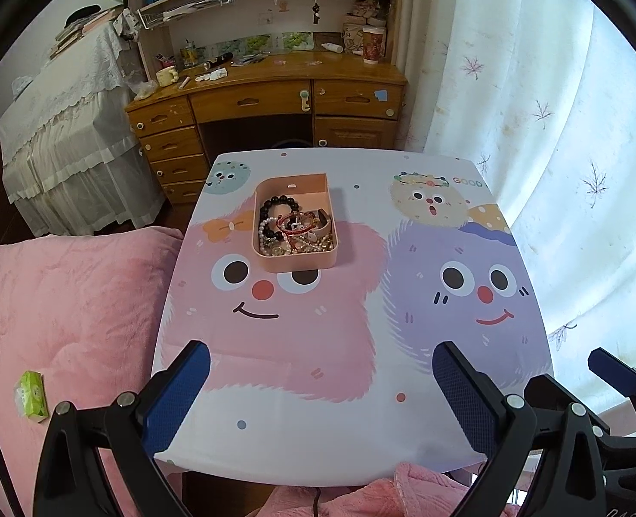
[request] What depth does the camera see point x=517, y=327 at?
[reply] The z-distance from the camera to point x=517, y=327 is 34.8 centimetres.
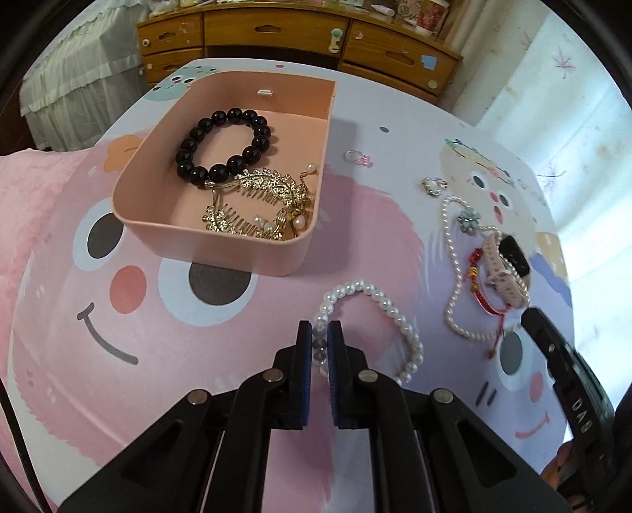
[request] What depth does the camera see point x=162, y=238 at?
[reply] The z-distance from the camera to point x=162, y=238 is 11.4 centimetres.
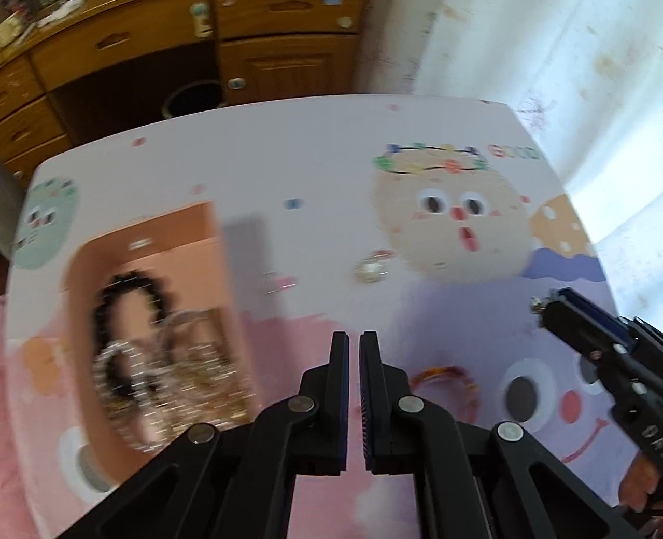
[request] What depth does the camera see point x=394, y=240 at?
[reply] The z-distance from the camera to point x=394, y=240 is 26.6 centimetres.
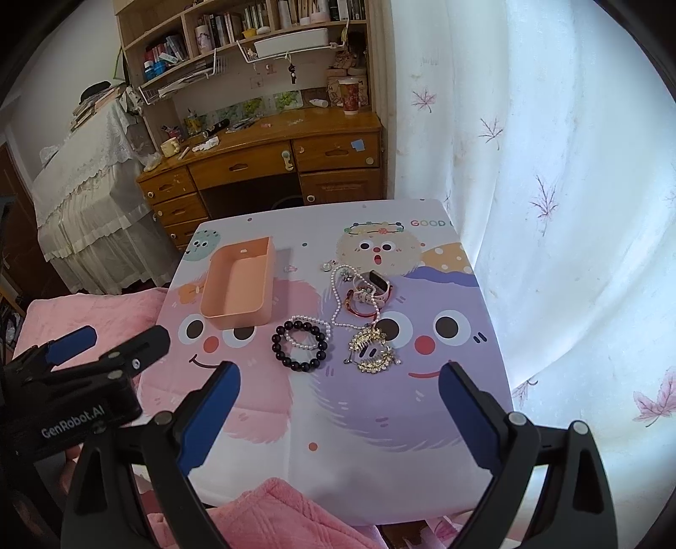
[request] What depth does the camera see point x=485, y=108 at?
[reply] The z-distance from the camera to point x=485, y=108 is 30.5 centimetres.
